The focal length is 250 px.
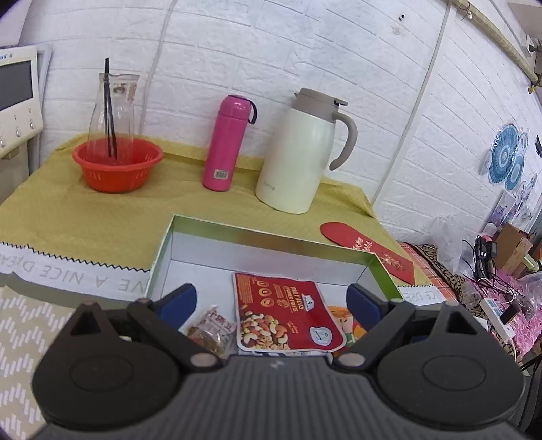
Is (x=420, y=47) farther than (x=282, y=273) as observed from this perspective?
Yes

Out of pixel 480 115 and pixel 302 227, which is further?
pixel 480 115

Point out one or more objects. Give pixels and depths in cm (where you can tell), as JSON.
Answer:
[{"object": "cream thermal jug", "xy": [298, 152], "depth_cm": 48.6}, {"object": "red envelope", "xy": [370, 247]}, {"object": "red nut pouch", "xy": [284, 311], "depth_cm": 26.6}, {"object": "pink bottle", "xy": [227, 142], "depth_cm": 47.6}, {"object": "glass carafe", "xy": [117, 162]}]

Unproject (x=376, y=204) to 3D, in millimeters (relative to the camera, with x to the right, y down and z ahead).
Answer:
(303, -64, 745)

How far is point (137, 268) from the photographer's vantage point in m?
0.27

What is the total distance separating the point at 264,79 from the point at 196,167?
25.2cm

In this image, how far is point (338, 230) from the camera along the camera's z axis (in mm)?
536

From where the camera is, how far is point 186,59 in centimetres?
42.1

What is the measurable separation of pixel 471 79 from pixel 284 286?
0.90 m

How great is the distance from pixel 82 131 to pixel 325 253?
0.59 meters

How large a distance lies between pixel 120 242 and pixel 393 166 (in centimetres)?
71.0

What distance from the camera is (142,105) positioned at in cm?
44.8

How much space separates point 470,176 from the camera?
79.8 centimetres

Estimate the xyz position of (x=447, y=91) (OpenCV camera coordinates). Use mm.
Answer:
(528, -420, 578)

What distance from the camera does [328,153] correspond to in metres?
0.51

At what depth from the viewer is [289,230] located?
1.585ft

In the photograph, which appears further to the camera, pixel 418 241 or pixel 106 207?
pixel 418 241

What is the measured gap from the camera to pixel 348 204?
26.79 inches
